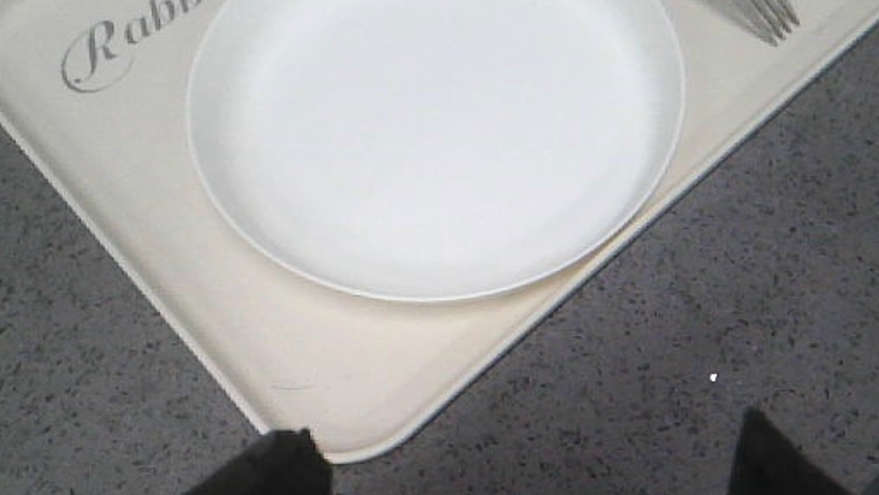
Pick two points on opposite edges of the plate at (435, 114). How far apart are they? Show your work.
Physical size ≈ 18.3 cm
Edge pixels: (188, 113), (681, 113)
Size in pixels = 681 - 188 = 493 px
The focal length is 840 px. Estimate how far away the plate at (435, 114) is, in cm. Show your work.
Distance from the camera = focal length × physical size / size in pixels = 840 × 18.3 / 493 = 31.2 cm
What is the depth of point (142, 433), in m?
0.28
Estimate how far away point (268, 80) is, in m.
0.34
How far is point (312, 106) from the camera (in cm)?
33.5
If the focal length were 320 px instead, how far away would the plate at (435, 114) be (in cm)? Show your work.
Distance from the camera = focal length × physical size / size in pixels = 320 × 18.3 / 493 = 11.9 cm
